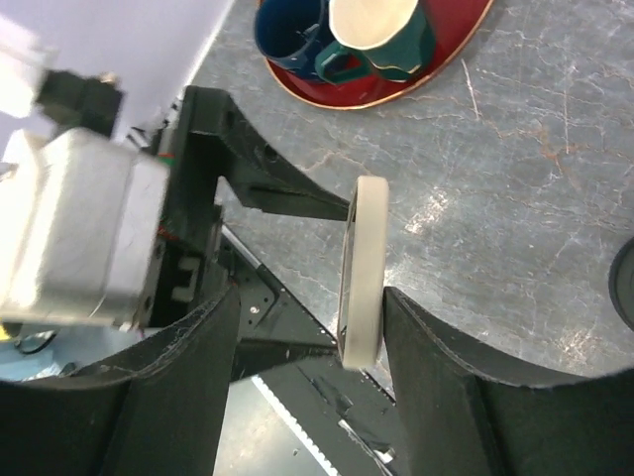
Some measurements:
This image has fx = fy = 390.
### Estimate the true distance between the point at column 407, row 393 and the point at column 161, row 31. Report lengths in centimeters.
65.8

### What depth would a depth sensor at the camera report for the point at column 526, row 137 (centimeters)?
37.5

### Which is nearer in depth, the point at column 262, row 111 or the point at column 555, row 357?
point at column 555, row 357

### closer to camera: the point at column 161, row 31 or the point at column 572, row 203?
point at column 572, row 203

